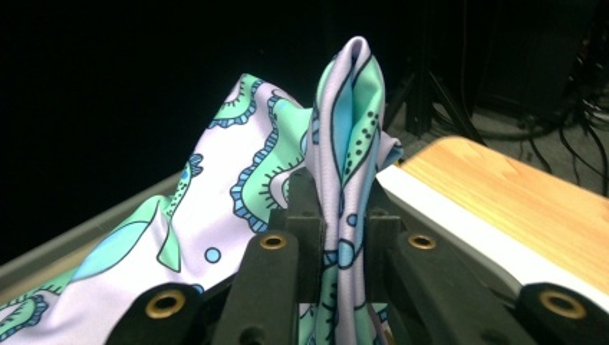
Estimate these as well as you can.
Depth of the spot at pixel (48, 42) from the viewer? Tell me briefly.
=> Estimated at 562mm.
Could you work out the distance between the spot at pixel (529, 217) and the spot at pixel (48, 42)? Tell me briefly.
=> roughly 767mm
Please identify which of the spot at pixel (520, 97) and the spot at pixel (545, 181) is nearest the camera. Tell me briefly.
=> The spot at pixel (545, 181), it seems.
